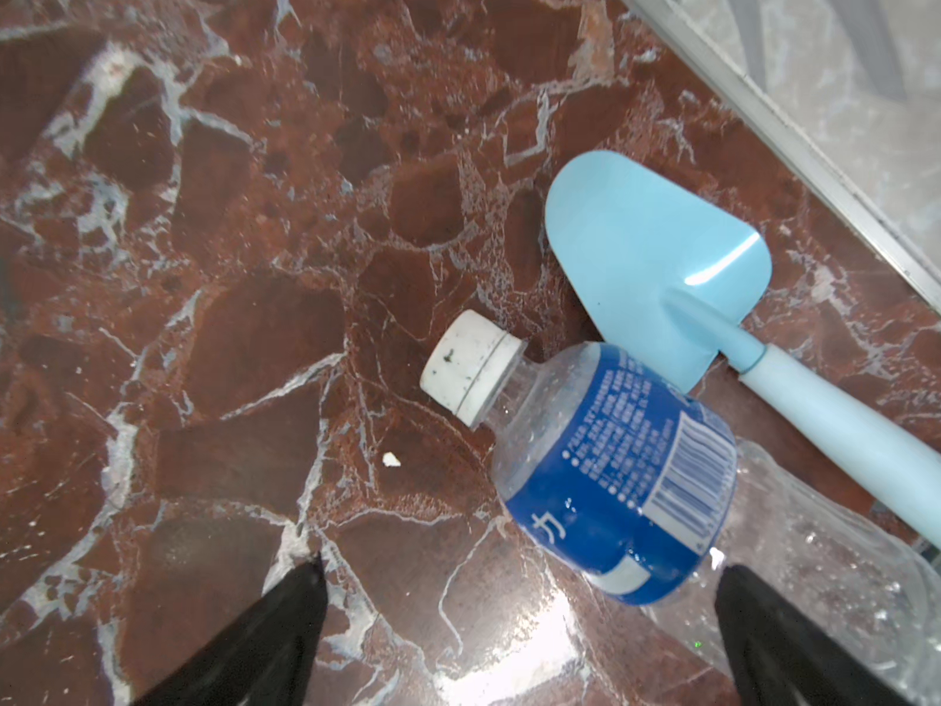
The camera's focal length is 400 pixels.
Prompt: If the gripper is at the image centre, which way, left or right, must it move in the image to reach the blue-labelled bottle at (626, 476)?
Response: right

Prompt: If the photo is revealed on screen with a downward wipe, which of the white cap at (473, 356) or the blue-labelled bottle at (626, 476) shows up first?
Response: the white cap

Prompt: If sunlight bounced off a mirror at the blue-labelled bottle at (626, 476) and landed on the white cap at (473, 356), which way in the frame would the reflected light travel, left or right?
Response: left

